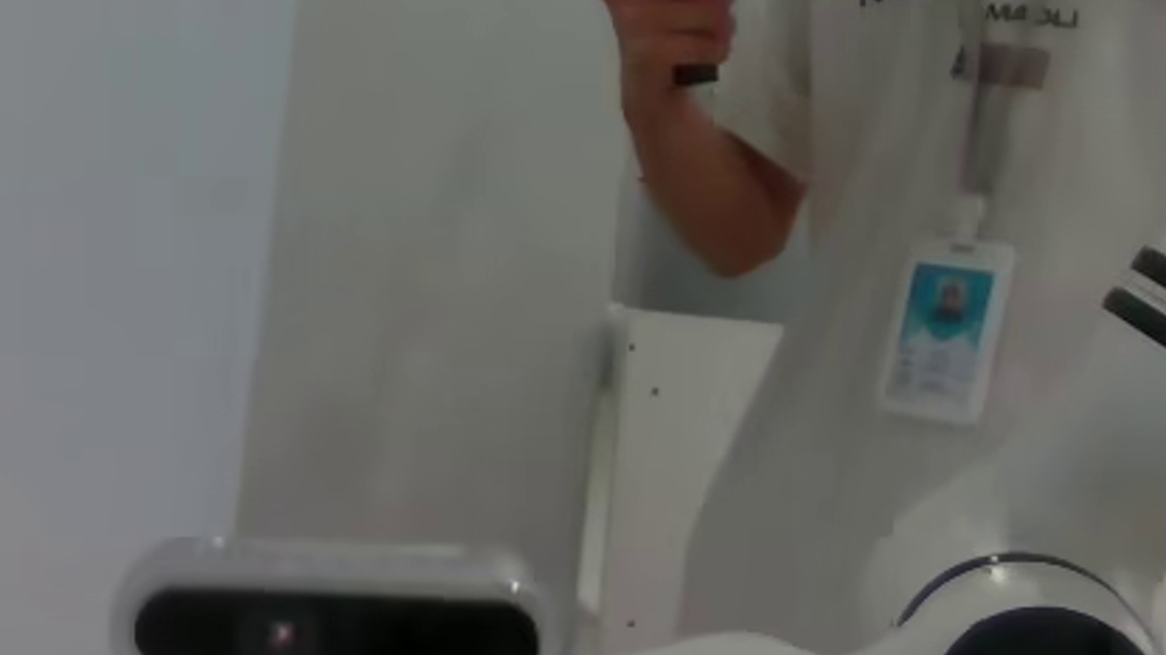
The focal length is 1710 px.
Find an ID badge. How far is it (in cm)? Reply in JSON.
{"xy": [959, 285], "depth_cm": 97.5}
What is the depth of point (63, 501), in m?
0.74
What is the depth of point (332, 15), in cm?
177.7
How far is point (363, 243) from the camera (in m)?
1.75
